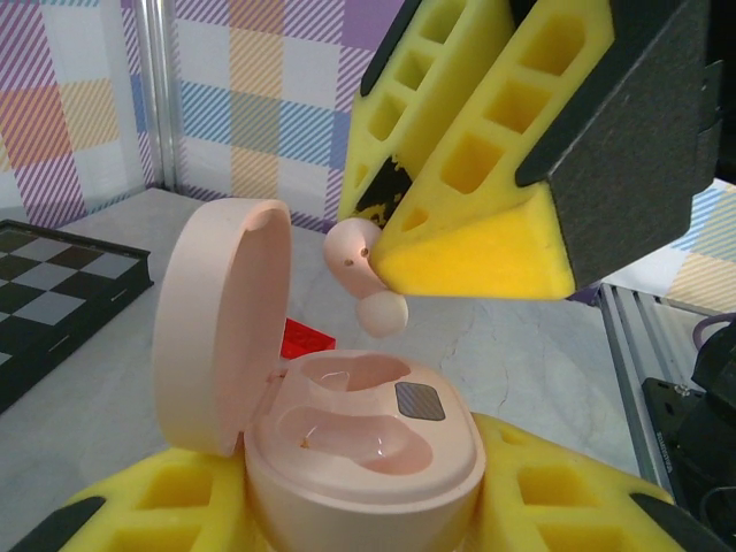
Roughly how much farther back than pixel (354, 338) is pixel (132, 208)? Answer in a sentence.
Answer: I'd say 192 mm.
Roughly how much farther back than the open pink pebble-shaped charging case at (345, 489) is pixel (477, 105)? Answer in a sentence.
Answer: I'd say 25 mm.
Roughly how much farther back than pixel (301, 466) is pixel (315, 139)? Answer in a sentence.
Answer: I'd say 640 mm.
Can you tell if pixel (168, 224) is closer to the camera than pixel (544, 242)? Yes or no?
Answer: no
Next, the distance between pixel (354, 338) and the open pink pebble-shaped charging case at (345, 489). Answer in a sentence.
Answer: It's about 424 mm.
